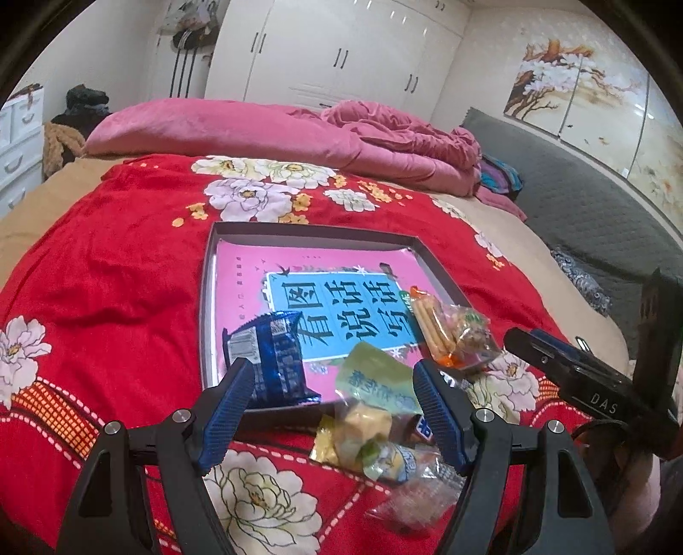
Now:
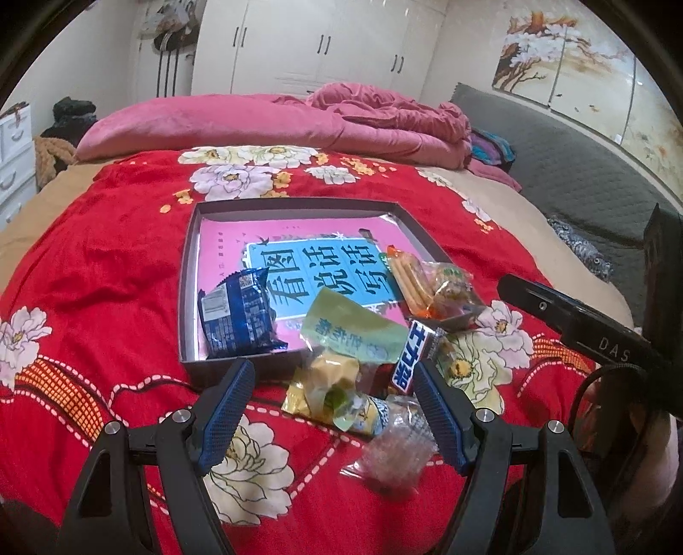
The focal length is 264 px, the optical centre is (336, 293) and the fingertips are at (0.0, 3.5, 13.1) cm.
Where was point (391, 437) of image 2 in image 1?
[419, 486]
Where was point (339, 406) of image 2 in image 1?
[368, 456]
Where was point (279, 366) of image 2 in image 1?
[308, 415]
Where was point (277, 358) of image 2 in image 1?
[309, 409]
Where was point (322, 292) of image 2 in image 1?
[358, 345]
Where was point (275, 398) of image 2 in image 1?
[303, 446]
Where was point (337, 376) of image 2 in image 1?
[373, 431]
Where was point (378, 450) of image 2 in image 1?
[406, 497]
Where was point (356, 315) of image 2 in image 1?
[389, 368]
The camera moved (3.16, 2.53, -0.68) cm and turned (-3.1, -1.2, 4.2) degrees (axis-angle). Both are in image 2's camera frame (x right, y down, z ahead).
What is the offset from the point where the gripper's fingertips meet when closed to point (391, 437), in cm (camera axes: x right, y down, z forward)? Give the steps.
Match in image 1: (419, 486)
Lens distortion: too large to triangulate
Depth: about 14.4 cm
Right of the camera: about 3.4 cm
Down from the camera: about 9.0 cm
From the fingertips = (right, down, depth) - fingertips = (3.4, 9.0, 14.4) - (0.0, 3.5, 13.1) = (3.4, 5.5, 1.3) cm
Between the fingers? no
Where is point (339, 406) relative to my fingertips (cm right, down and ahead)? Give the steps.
Match in image 1: (368, 456)
Lens distortion: too large to triangulate
Depth: about 16.3 cm
Right of the camera: about 0.2 cm
Down from the camera: about 7.4 cm
From the fingertips = (right, down, depth) - fingertips = (0.2, 7.4, 16.3) - (0.0, 3.5, 13.1) = (0.2, 3.9, 3.2) cm
Between the fingers? no
